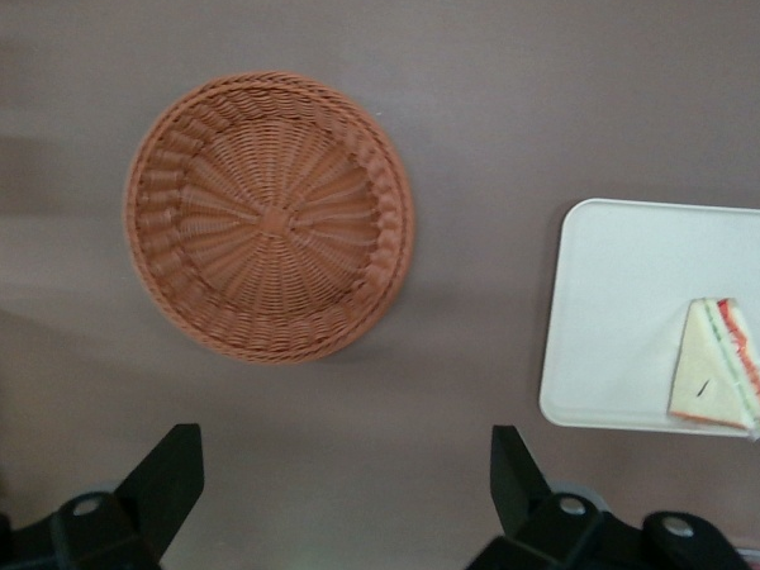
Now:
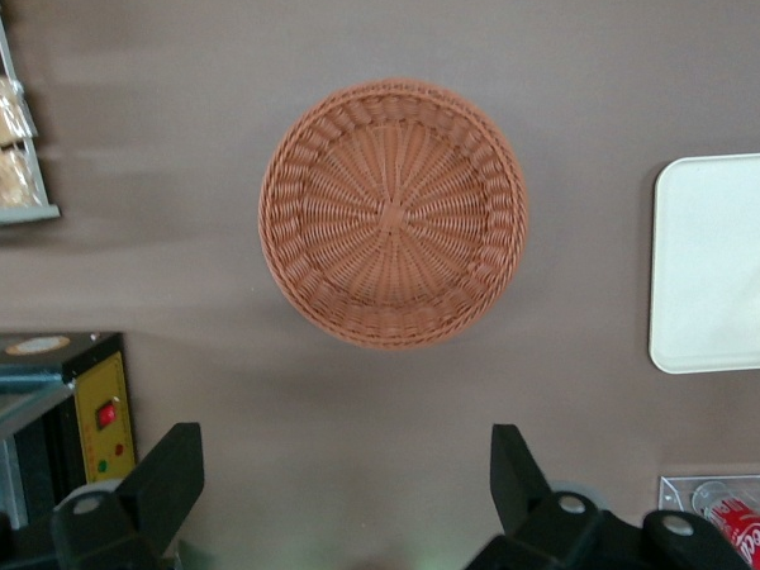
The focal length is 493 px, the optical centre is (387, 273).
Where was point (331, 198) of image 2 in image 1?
[213, 192]
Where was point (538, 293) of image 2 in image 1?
[428, 322]
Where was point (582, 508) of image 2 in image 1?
on the gripper
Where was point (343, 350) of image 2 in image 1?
[215, 355]
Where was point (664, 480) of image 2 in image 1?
hidden
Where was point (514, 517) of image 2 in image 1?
on the gripper
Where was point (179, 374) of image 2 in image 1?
[36, 359]
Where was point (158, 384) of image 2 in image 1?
[13, 367]
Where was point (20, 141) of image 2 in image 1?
out of view
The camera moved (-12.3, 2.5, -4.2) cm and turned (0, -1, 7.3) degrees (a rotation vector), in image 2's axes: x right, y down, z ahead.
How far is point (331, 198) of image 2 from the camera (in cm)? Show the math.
In image 1: (213, 192)
Lens distortion: small
Without the rotation = (213, 192) rotated by (0, 1, -7.3) degrees = (214, 215)
Parallax in x = 214 - 331 = -117 px
Pixels from centre = 214 - 387 = -173 px
Depth = (focal length · move right - pixels from centre · move ahead) / parallax = (493 · (-12.3) - (-173) · (-4.2)) / (-117) = (-6063.9 - 726.6) / (-117) = -6790.5 / (-117) = 58.0 cm
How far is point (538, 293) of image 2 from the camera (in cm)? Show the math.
In image 1: (428, 322)
Lens distortion: small
Without the rotation = (428, 322) rotated by (0, 1, -7.3) degrees = (443, 316)
Parallax in x = 443 - 538 = -95 px
Pixels from centre = 443 - 387 = 56 px
Depth = (focal length · move right - pixels from centre · move ahead) / parallax = (493 · (-12.3) - 56 · (-4.2)) / (-95) = (-6063.9 - (-235.2)) / (-95) = -5828.7 / (-95) = 61.4 cm
